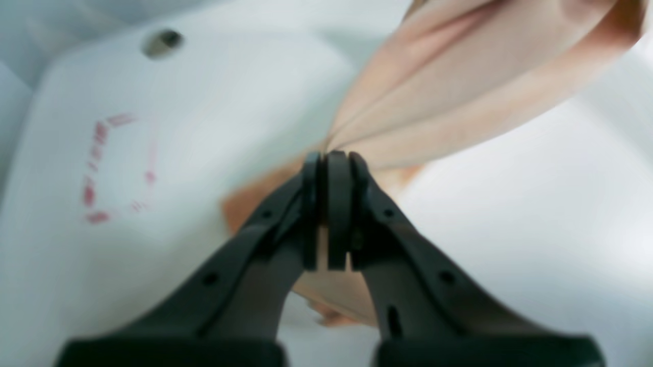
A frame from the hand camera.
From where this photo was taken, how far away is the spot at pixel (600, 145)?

Approx. 0.270 m

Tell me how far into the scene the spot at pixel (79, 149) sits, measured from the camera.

Approx. 0.417 m

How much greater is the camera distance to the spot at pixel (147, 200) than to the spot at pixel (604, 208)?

Approx. 0.100 m

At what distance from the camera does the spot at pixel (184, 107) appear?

Approx. 0.413 m

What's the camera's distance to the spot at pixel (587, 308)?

Approx. 0.209 m

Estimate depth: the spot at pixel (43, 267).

Approx. 0.323 m

